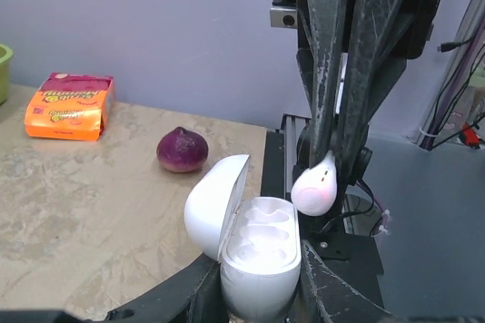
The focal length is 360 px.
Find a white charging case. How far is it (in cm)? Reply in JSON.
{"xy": [252, 236], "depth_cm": 11.4}
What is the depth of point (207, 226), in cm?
10.3
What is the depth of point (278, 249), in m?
0.110
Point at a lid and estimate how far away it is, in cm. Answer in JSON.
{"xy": [213, 200], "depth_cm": 10.6}
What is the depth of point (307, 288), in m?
0.093
